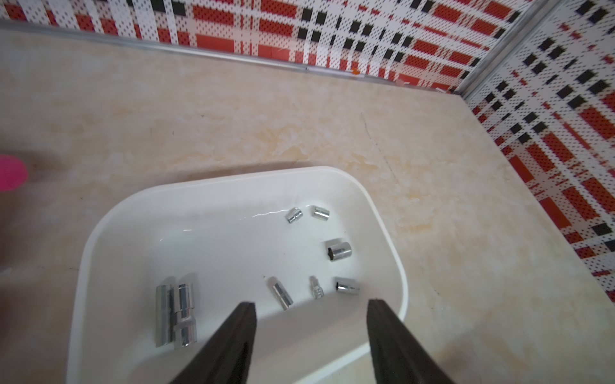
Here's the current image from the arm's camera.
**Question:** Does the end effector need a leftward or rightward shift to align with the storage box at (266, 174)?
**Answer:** Left.

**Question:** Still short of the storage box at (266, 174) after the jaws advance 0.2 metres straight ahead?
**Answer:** No.

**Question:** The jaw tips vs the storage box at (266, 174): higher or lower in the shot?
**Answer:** Lower.

